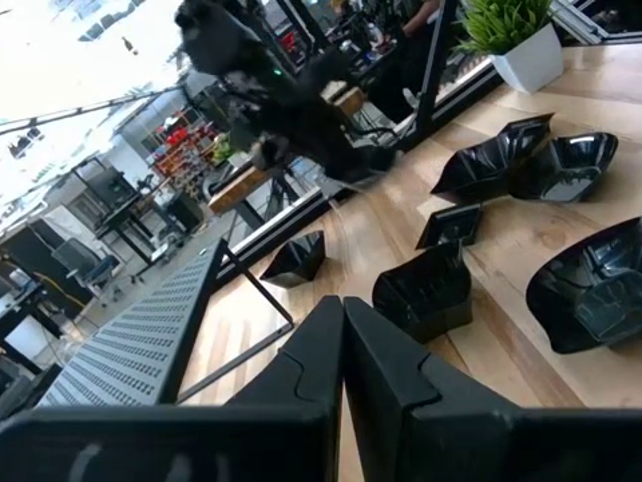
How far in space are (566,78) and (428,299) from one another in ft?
1.513

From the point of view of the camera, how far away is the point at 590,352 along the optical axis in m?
0.251

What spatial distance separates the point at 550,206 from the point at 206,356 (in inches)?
20.43

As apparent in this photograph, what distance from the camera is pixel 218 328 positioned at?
2.399ft

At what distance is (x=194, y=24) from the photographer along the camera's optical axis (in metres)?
0.423

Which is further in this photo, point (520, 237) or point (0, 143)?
point (0, 143)

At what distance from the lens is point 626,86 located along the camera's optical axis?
1.636 feet

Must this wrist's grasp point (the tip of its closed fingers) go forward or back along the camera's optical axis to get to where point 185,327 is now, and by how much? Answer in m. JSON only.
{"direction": "forward", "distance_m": 0.232}

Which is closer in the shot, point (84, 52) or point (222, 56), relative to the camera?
point (222, 56)

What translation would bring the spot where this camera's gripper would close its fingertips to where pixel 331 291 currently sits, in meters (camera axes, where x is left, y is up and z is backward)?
(-0.006, -0.046, -0.464)

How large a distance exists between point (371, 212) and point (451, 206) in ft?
0.613

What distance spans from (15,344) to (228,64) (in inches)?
145.79

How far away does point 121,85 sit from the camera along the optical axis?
4.298m

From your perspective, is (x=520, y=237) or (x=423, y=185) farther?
(x=423, y=185)

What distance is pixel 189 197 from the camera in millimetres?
4044

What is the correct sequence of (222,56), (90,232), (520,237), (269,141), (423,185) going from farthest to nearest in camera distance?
(90,232)
(423,185)
(269,141)
(222,56)
(520,237)

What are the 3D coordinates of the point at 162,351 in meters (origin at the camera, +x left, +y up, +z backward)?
(0.122, -0.085, -0.328)

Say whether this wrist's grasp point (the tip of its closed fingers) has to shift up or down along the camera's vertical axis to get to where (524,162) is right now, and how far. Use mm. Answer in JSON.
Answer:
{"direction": "up", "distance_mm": 100}

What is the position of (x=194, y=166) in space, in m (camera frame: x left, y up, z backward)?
(1.235, 0.722, -4.185)

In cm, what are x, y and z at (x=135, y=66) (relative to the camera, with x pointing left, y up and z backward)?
(186.8, 175.8, -429.2)

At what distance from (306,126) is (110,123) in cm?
454.1

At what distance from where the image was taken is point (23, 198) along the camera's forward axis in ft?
13.536

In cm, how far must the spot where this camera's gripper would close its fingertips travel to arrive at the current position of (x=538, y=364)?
20.8

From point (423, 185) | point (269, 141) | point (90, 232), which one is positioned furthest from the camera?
point (90, 232)

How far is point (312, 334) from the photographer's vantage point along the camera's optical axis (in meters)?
0.082

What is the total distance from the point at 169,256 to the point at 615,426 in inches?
165.91

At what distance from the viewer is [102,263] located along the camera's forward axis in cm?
376.8
